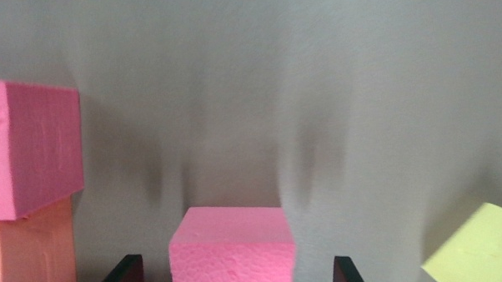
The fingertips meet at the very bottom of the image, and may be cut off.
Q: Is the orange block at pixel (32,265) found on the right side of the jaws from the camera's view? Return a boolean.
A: false
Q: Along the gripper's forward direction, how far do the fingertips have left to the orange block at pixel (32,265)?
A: 0.6 cm more.
